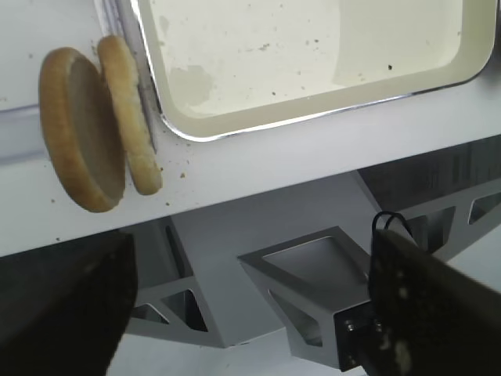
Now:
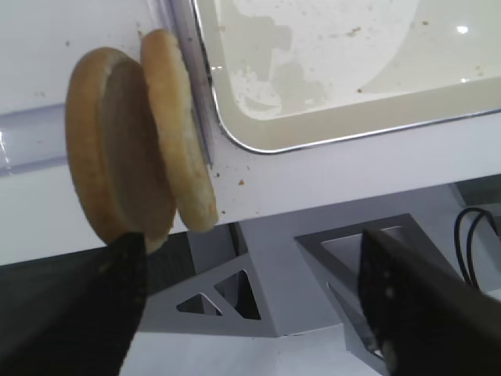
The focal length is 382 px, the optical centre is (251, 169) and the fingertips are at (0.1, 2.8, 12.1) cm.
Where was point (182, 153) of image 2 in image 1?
[131, 110]
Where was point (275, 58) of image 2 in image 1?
[205, 67]
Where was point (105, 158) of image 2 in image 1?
[71, 116]
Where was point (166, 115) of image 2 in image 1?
[119, 85]
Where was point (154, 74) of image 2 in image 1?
[109, 59]
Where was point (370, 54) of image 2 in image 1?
[279, 64]
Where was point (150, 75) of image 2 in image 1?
[106, 60]
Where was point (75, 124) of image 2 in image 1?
[47, 92]
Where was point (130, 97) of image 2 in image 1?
[87, 86]
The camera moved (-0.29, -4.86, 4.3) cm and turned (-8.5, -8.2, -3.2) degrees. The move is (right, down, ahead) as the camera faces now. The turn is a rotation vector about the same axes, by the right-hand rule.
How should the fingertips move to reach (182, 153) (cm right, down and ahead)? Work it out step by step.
Same point in image 1: (131, 110)
Lens distortion: small
Without the rotation = (131, 110) rotated by (8.5, 8.2, 3.2) degrees = (191, 48)
Disparity in y = 48 - 153 = -105 px
Pixels from centre = 48 - 169 = -121 px
Depth = (focal length × move down - pixels from centre × move ahead) / disparity = (382 × (-4.86) - (-121) × 4.3) / (-105) = (-1856.52 - (-520.3)) / (-105) = -1336.22 / (-105) = 12.7 cm
Right of the camera = (x - centre x) × depth / focal length = (182 - 251) × 12.7 / 382 = -2.3 cm
Down from the camera = (y - centre y) × depth / focal length = (153 - 169) × 12.7 / 382 = -0.5 cm
Offset = (right, down, depth) - fingertips = (-2.3, -0.5, 12.7) - (0.1, 2.8, 12.1) = (-2.4, -3.3, 0.6) cm
Between the fingers? no
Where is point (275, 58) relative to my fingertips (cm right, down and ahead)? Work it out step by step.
Same point in image 1: (205, 67)
Lens distortion: small
Without the rotation = (205, 67) rotated by (8.5, 8.2, 3.2) degrees = (267, 3)
Disparity in y = 3 - 58 = -55 px
Pixels from centre = 3 - 169 = -166 px
Depth = (focal length × move down - pixels from centre × move ahead) / disparity = (382 × (-4.86) - (-166) × 4.3) / (-55) = (-1856.52 - (-713.8)) / (-55) = -1142.72 / (-55) = 20.8 cm
Right of the camera = (x - centre x) × depth / focal length = (275 - 251) × 20.8 / 382 = 1.3 cm
Down from the camera = (y - centre y) × depth / focal length = (58 - 169) × 20.8 / 382 = -6.0 cm
Offset = (right, down, depth) - fingertips = (1.3, -6.0, 20.8) - (0.1, 2.8, 12.1) = (1.2, -8.8, 8.7) cm
Between the fingers? no
